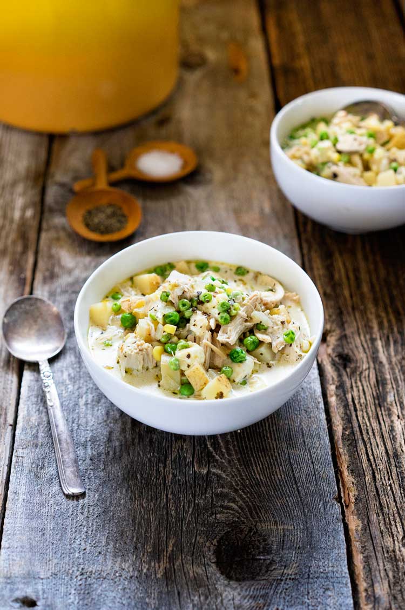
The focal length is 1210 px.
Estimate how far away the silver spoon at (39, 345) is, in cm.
83.3
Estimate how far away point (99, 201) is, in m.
0.939
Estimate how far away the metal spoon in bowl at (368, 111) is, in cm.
94.6
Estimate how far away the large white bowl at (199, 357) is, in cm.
77.5
